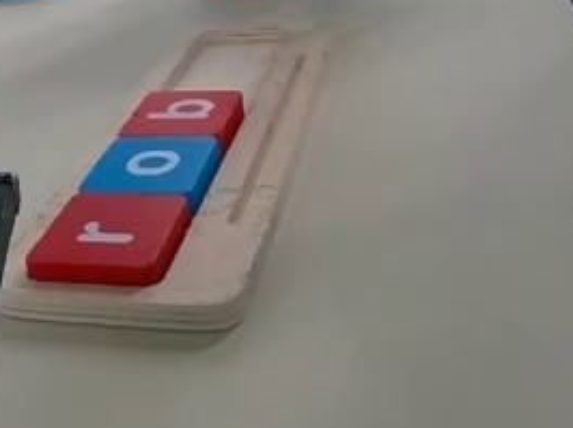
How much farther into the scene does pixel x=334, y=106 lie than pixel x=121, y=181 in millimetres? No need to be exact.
~68 millimeters
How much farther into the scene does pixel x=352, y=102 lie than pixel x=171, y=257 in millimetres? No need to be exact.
~93 millimeters
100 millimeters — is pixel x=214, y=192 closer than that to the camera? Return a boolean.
false
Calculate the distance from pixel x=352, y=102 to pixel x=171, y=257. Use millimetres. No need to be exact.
~115 millimeters
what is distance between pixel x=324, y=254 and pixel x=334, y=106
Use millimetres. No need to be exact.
~84 millimeters
